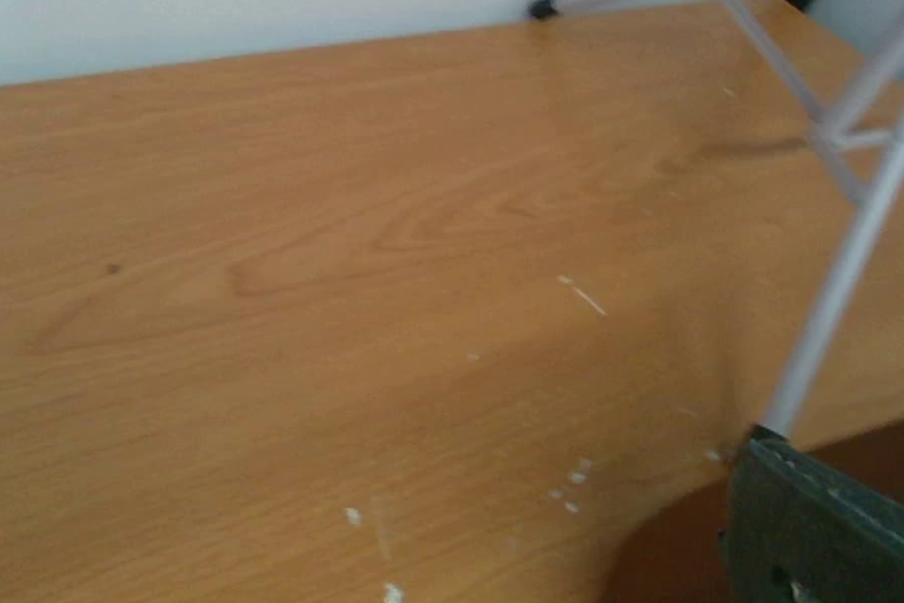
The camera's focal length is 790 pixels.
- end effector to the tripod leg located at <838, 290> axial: 10.9in.
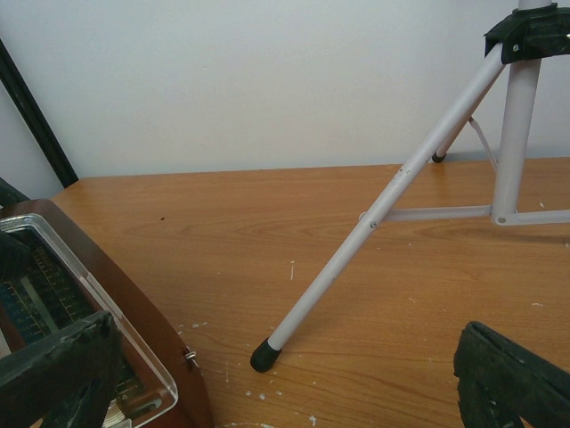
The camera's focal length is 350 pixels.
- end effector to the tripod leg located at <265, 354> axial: 5.2in.
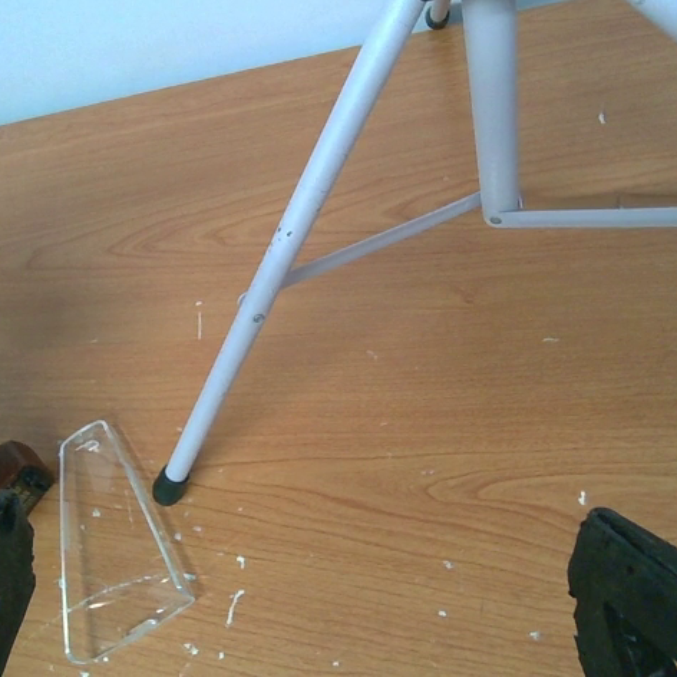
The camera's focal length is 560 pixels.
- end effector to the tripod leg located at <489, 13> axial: 6.3in.
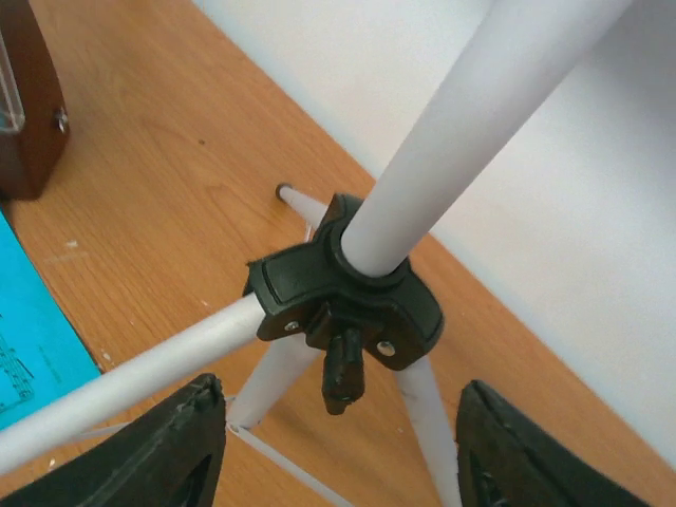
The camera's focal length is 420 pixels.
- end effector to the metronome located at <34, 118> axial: 9.8in.
